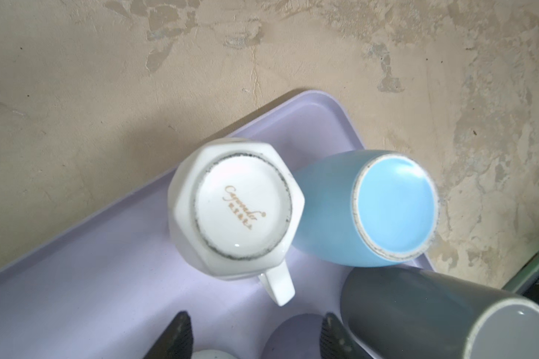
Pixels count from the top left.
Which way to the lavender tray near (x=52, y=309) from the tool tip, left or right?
I'm going with left.

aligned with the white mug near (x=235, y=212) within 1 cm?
No.

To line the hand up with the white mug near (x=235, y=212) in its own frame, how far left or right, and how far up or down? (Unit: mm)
The sideways and vertical offset from the gripper's axis to the white mug near (x=235, y=212) is 10 mm to the left and 25 mm up.

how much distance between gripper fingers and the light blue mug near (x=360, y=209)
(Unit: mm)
Around 79 mm to the light blue mug near (x=360, y=209).

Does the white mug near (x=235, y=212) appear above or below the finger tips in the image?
The white mug near (x=235, y=212) appears above the finger tips in the image.

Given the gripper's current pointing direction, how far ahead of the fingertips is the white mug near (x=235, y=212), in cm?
3.8 cm in the pointing direction.

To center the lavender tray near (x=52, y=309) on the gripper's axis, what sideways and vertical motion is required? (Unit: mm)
The in-plane displacement from the gripper axis to the lavender tray near (x=52, y=309) amounts to 154 mm to the left and 75 mm down.

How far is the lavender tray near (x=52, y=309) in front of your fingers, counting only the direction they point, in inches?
It's 2.7 in.

